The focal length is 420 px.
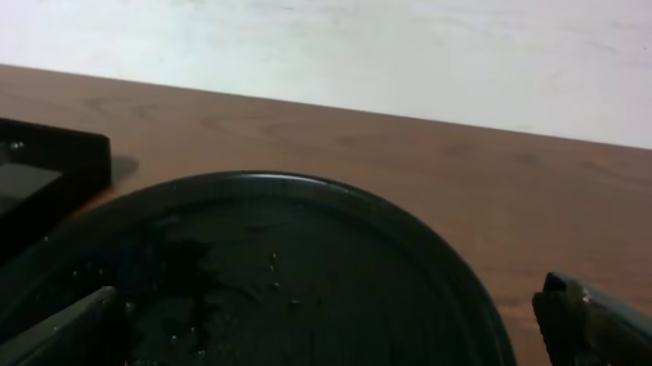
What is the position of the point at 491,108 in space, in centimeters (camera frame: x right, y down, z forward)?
(22.6, -10.1, 56.7)

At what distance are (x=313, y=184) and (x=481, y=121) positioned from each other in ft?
0.980

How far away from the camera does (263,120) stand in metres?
0.577

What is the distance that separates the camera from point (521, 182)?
0.460 m

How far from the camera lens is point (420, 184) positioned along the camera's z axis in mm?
450

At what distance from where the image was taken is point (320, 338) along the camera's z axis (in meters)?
0.282

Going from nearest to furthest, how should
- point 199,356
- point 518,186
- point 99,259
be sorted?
1. point 199,356
2. point 99,259
3. point 518,186

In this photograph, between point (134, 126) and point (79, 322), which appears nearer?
point (79, 322)

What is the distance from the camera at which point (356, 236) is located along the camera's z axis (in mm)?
368

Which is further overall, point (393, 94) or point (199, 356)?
point (393, 94)

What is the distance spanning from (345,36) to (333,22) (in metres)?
0.026

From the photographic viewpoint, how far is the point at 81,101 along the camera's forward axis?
61.6cm

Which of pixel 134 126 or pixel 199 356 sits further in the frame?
pixel 134 126

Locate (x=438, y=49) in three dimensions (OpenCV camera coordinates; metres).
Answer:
(0.149, -0.177, 0.545)

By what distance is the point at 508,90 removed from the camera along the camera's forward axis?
549mm

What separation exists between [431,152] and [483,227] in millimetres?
145

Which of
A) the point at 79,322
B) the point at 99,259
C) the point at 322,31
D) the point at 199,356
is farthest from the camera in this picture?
the point at 322,31

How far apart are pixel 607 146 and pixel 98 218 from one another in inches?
23.49

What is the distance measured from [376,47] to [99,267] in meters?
0.425

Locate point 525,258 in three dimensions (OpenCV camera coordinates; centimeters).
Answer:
(16.9, 6.3, 35.8)

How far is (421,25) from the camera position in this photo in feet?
1.756

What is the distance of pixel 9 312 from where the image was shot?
28.8cm

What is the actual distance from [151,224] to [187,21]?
380mm
